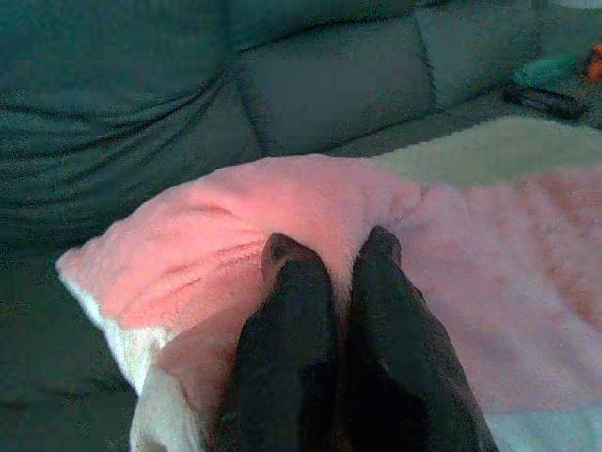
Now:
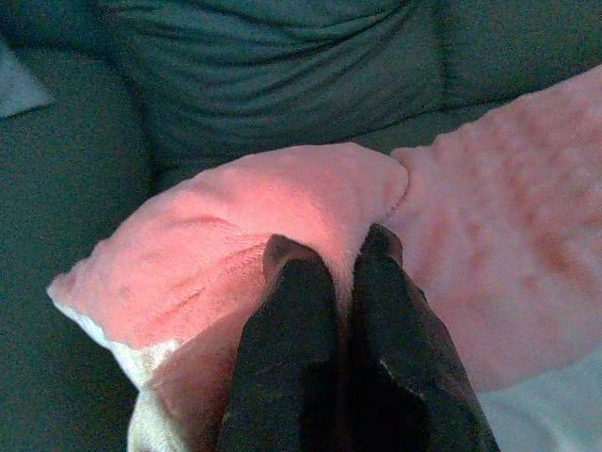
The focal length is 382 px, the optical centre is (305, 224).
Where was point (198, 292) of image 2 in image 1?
moved
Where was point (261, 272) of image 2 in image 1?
moved
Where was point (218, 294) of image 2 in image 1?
moved
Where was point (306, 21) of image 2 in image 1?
[113, 110]
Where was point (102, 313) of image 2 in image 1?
moved
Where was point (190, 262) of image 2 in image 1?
moved
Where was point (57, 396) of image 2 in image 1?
out of view
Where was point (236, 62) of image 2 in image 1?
[49, 153]
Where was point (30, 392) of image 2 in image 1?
out of view
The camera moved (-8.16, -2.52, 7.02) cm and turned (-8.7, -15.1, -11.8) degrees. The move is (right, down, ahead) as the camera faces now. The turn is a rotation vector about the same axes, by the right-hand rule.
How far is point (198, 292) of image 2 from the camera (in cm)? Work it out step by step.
Same point in image 1: it moved, so can't triangulate
Estimated depth ~ 11.6 cm
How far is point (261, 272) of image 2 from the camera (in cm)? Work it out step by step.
Same point in image 1: it moved, so can't triangulate
Estimated depth ~ 10.1 cm
